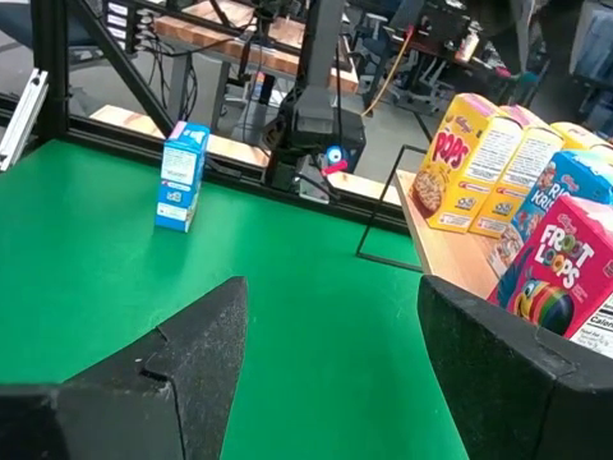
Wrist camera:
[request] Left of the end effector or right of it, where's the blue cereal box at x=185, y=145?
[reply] Left, judging by the image.
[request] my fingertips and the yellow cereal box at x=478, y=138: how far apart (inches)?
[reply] About 13.4 inches from the yellow cereal box at x=478, y=138.
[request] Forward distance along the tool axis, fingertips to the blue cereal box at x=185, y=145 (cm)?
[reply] The blue cereal box at x=185, y=145: 38.8 centimeters.
